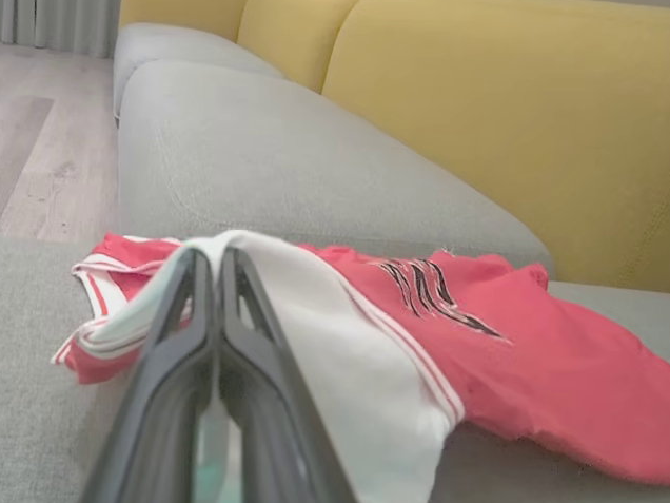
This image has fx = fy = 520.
From where this photo was taken, how far away is the spot at pixel (216, 199)? Reply in plain English.
Looking through the camera, the spot at pixel (216, 199) is about 23.0 inches away.
Which one is more in the foreground, the spot at pixel (571, 169) or the spot at pixel (24, 235)? Reply in plain English.
Of the spot at pixel (24, 235) and the spot at pixel (571, 169), the one nearer the lens is the spot at pixel (571, 169).
What is the depth value of the spot at pixel (96, 162)? Reply in plain English.
In camera coordinates, the spot at pixel (96, 162) has a depth of 57.9 inches.
The spot at pixel (11, 13) vs the spot at pixel (145, 136): is the first one nearer the camera? (yes/no)
no
